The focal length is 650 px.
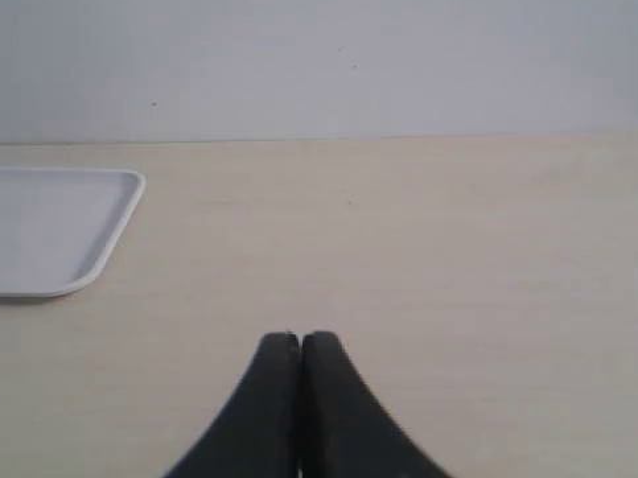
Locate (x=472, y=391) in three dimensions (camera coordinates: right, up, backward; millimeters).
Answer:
(90, -89, -395)

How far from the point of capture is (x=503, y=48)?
679 mm

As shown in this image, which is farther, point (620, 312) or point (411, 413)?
point (620, 312)

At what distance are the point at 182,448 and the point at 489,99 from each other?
51.2cm

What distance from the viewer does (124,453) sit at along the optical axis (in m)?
0.35

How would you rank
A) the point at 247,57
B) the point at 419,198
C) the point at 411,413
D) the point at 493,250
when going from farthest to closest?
the point at 247,57 → the point at 419,198 → the point at 493,250 → the point at 411,413

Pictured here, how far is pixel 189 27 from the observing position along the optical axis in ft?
2.13

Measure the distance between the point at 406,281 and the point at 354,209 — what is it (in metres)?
0.12

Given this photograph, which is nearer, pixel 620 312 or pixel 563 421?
pixel 563 421

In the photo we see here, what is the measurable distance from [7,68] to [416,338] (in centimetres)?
51.2

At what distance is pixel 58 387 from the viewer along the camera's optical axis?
0.39 metres

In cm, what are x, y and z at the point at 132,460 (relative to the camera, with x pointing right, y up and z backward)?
(-9.8, -11.6, -34.9)

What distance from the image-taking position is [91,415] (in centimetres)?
37.4

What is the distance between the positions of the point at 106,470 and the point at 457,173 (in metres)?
0.43

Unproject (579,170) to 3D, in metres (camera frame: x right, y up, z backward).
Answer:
(0.258, 0.068, -0.657)

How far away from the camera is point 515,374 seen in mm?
409

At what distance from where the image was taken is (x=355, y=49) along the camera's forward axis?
67.2 cm

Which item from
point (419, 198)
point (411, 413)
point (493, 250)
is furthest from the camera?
point (419, 198)

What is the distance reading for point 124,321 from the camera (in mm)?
444

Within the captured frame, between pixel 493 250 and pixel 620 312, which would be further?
pixel 493 250

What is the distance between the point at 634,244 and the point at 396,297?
21.4 cm

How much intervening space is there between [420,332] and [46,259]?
0.29 m

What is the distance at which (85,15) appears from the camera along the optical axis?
638 mm
